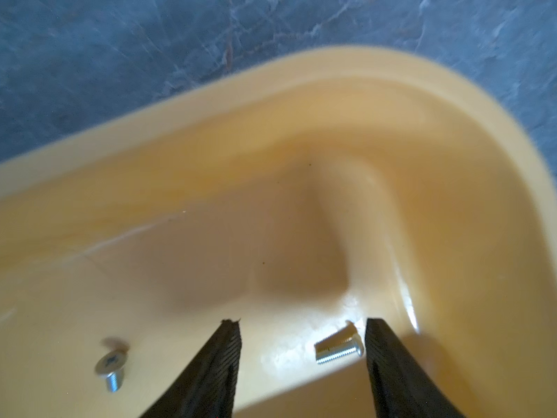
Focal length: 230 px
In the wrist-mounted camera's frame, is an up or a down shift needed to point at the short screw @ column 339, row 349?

down

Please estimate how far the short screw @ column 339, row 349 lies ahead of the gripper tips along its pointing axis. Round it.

1 centimetre

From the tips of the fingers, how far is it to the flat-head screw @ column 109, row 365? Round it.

9 centimetres

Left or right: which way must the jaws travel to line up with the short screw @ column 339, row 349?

right

